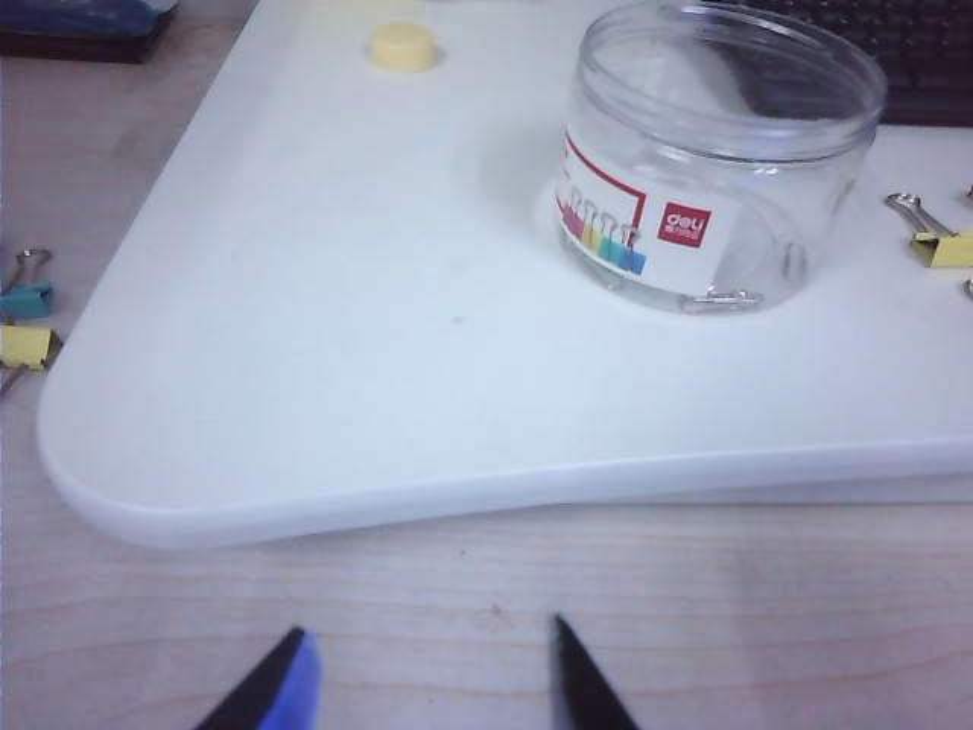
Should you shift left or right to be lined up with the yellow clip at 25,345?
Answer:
Left
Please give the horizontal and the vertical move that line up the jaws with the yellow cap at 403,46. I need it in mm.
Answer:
Left by 42mm; up by 51mm
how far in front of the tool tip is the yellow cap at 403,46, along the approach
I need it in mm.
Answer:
320mm
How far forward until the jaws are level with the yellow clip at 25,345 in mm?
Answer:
178mm
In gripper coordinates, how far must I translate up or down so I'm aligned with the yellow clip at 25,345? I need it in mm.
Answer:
Down by 47mm
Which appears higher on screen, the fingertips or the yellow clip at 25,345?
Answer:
The yellow clip at 25,345
